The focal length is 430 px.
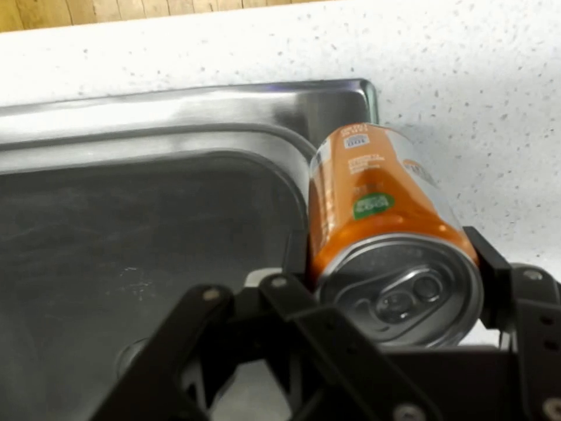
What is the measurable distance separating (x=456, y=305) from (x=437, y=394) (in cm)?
6.4

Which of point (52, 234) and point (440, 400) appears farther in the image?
point (52, 234)

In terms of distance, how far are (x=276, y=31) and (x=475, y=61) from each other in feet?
0.38

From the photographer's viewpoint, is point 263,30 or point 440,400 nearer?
point 440,400

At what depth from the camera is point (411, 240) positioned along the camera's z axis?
13.0cm

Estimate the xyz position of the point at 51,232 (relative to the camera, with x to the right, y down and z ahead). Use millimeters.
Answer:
(-224, 21, 431)

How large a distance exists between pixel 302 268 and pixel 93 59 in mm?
190

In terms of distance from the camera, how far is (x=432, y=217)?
13.3cm

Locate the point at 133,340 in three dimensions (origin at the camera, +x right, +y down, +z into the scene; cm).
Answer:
(-16.3, 14.4, 48.5)

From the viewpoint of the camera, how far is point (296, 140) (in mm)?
261

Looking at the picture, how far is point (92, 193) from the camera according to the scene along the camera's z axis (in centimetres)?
41.4

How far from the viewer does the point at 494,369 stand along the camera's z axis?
8.6 centimetres

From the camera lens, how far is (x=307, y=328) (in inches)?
3.67

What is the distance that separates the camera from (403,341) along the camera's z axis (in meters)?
0.15

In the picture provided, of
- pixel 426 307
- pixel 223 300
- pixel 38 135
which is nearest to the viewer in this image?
pixel 223 300

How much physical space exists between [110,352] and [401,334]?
0.43 meters

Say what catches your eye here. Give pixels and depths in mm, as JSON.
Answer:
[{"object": "can", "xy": [371, 181], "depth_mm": 151}, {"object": "steel sink", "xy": [187, 105], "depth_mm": 253}, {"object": "white counter", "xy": [538, 117], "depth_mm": 253}]

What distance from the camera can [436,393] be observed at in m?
0.08
